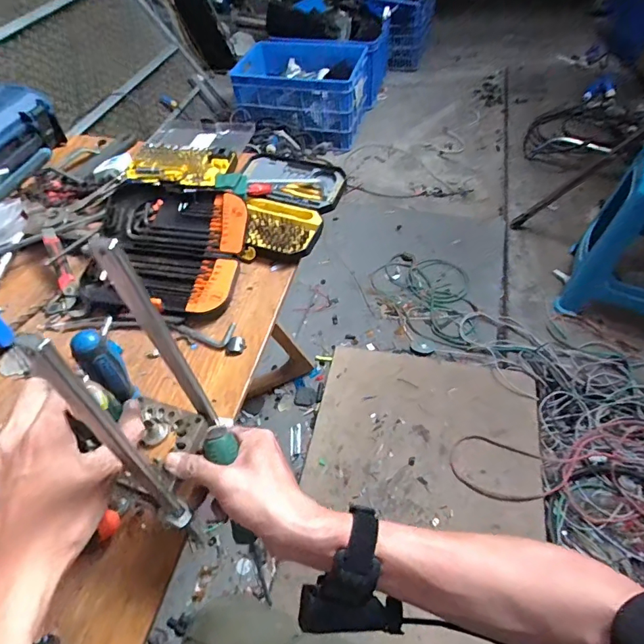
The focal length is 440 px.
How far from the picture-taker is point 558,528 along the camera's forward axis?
1.088m

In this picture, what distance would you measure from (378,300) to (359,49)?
5.420 ft

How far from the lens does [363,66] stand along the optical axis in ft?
8.173

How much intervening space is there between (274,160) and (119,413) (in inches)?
24.00

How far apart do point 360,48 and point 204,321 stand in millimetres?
2414

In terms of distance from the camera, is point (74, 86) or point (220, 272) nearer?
point (220, 272)

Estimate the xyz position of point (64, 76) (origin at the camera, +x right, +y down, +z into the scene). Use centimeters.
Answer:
(-106.9, -101.7, 182.8)

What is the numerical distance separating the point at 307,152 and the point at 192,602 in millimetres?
2051

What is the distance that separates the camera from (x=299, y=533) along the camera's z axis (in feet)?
1.112

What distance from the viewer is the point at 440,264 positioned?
1716mm

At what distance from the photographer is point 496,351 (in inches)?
56.18

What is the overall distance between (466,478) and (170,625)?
2.596 ft

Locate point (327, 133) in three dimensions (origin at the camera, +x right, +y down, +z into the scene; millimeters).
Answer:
(30, -999, 2334)

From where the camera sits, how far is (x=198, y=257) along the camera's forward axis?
649 millimetres

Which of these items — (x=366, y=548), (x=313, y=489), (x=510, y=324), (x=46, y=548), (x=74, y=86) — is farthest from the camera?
(x=74, y=86)

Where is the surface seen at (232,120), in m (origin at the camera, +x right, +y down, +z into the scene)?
(-0.470, -1.055, 2.312)

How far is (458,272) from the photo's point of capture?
1684 millimetres

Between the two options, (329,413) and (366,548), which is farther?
(329,413)

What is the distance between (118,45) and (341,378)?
1.952m

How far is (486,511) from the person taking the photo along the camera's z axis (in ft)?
3.571

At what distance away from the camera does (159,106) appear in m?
2.175

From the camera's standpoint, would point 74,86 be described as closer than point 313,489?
No

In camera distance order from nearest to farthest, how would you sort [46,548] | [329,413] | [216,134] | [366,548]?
[46,548], [366,548], [216,134], [329,413]
